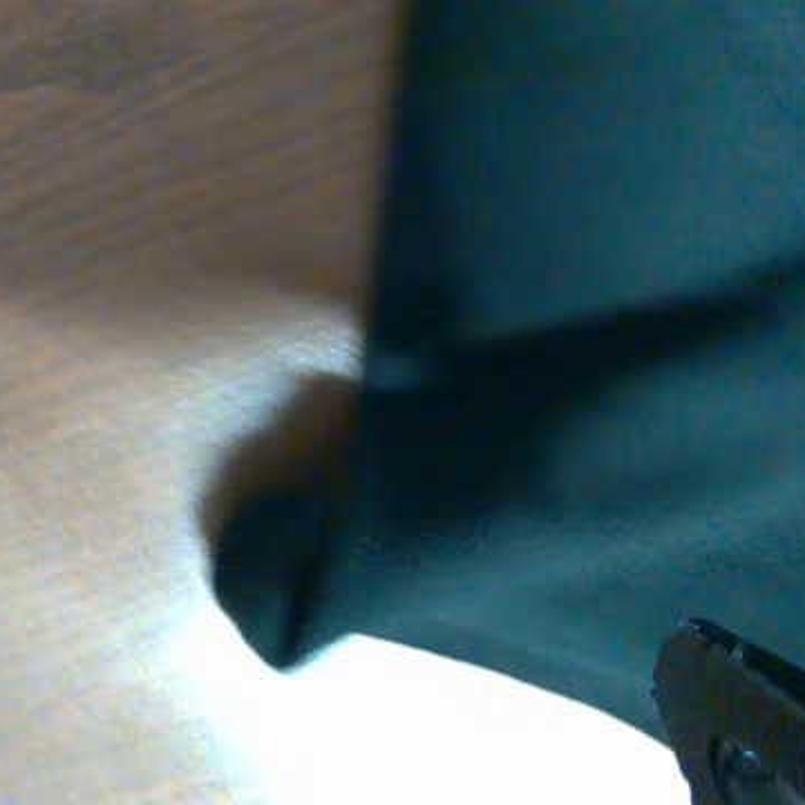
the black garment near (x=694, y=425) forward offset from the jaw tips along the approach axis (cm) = 5.7
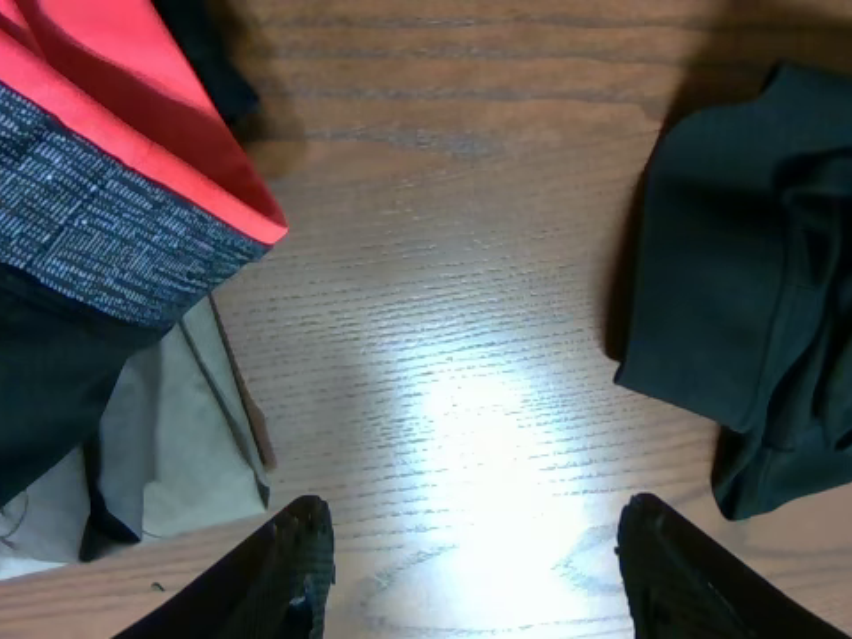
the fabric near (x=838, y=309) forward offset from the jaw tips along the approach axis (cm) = 14.4
